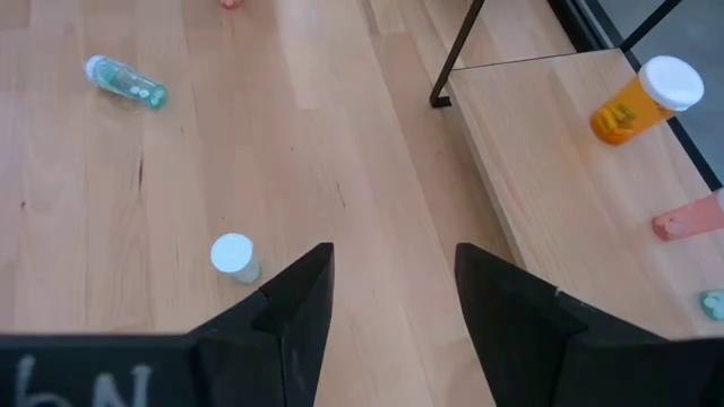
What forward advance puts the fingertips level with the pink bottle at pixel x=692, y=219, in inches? approximately 6.0in
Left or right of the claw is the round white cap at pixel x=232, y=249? left
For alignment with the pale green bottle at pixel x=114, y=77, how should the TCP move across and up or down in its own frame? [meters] left 0.233m, up 0.046m
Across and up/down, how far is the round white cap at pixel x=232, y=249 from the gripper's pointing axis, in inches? left 3.8in, down 2.3in
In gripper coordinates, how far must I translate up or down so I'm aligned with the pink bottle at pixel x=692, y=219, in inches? down 2.1in
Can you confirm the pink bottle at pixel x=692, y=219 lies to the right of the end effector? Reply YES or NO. YES
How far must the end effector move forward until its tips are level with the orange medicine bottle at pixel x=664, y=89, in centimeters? approximately 18.4cm
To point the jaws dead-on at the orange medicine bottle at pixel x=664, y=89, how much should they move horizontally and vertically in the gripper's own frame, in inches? right 8.3in, up 1.5in
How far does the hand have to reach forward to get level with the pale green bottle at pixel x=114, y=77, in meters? approximately 0.247m
